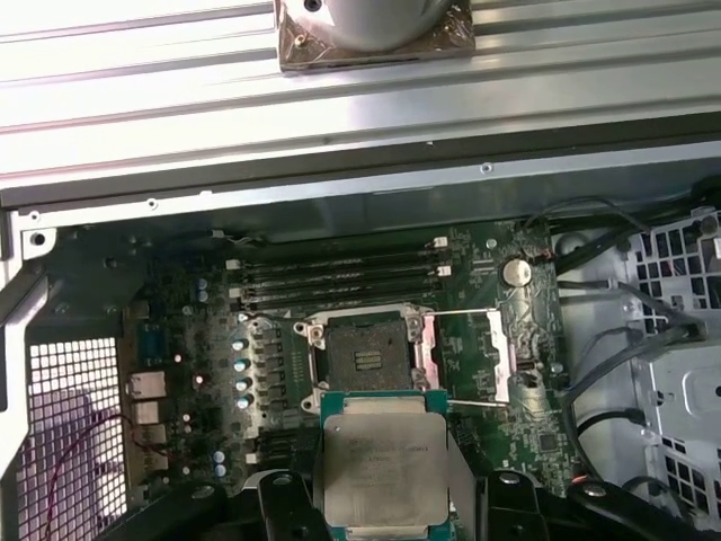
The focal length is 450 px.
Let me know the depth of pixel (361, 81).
36.4 centimeters
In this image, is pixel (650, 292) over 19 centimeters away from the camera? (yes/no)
yes
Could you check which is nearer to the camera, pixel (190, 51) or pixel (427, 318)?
pixel (427, 318)
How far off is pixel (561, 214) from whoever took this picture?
33.3 centimeters
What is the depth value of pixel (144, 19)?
37.0 centimeters
